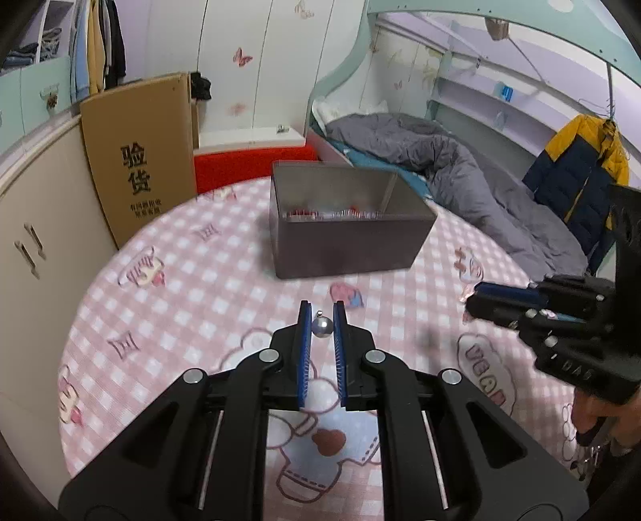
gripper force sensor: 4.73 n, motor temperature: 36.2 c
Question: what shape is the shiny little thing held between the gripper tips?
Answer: it's round, like a small ball.

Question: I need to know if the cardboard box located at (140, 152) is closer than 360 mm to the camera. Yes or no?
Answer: No.

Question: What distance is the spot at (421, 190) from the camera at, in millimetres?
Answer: About 1087 mm.

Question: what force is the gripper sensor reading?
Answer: the gripper force sensor reads 4.73 n.

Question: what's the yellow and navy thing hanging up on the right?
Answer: it's a jacket.

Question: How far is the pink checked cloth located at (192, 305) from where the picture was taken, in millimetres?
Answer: About 180 mm.

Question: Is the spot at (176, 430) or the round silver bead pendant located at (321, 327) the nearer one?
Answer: The spot at (176, 430).

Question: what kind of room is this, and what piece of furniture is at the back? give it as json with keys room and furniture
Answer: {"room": "bedroom", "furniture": "bed"}

